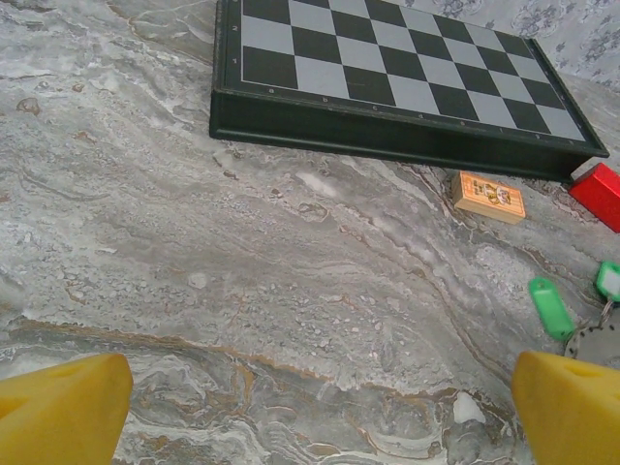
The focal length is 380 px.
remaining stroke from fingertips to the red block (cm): 27.1
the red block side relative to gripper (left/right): right
